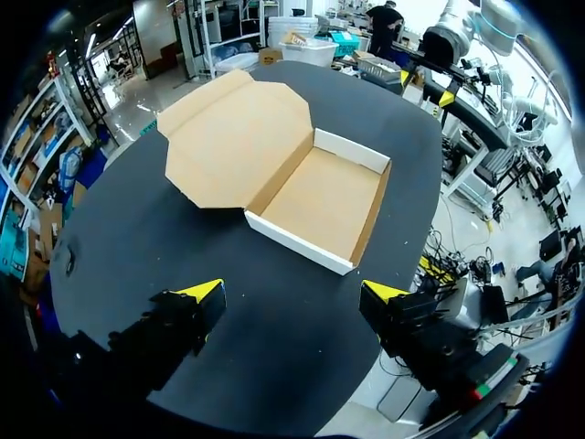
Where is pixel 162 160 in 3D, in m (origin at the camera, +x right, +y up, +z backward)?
(-0.273, 0.112, -0.321)

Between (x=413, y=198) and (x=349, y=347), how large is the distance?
25.8 centimetres

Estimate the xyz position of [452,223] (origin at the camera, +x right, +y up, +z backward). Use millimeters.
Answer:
(1248, -69, -1140)

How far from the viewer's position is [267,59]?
1489 mm

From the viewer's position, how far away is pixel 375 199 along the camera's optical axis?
27.0 centimetres

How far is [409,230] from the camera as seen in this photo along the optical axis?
260 mm

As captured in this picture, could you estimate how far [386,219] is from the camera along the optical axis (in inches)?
10.55

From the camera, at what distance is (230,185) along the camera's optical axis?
0.726 ft

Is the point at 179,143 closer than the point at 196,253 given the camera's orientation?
Yes

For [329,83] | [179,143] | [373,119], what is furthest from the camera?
[329,83]

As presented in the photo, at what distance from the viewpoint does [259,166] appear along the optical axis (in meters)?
0.24

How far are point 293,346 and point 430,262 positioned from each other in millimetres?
1155

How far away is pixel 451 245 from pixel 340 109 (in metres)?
1.30

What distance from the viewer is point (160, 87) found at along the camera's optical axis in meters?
2.41

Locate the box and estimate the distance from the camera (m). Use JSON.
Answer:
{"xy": [316, 196], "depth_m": 0.281}

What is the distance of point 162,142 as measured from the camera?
35.0cm

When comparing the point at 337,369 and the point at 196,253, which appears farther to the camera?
the point at 196,253

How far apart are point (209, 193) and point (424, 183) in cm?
36.6
